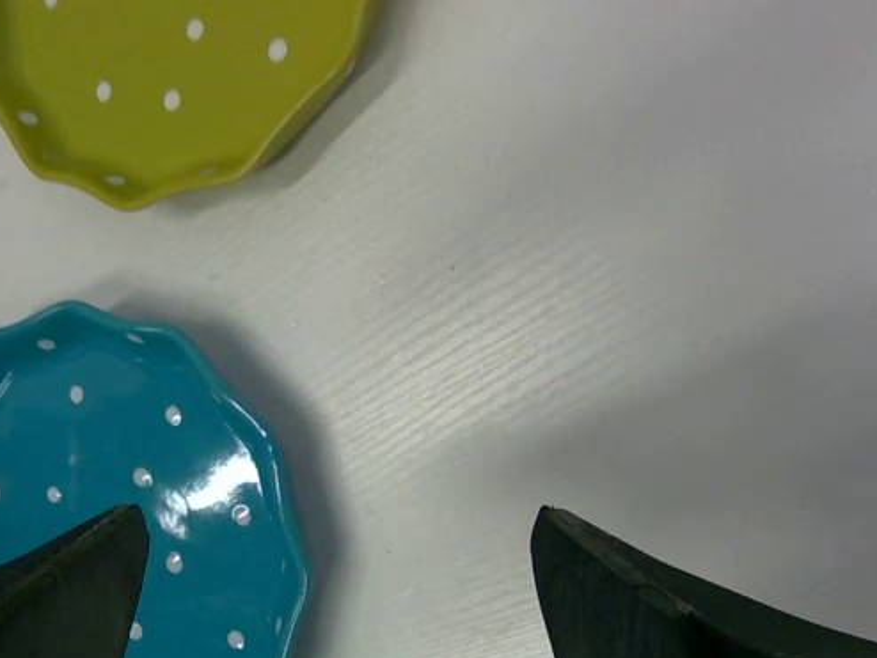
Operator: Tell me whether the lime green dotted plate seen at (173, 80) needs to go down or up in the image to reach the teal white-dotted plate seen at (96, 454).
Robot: down
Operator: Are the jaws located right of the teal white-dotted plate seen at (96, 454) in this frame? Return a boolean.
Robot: true
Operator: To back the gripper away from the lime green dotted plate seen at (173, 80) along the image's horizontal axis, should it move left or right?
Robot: right
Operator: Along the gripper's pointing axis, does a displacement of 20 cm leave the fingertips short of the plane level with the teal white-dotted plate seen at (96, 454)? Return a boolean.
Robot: false
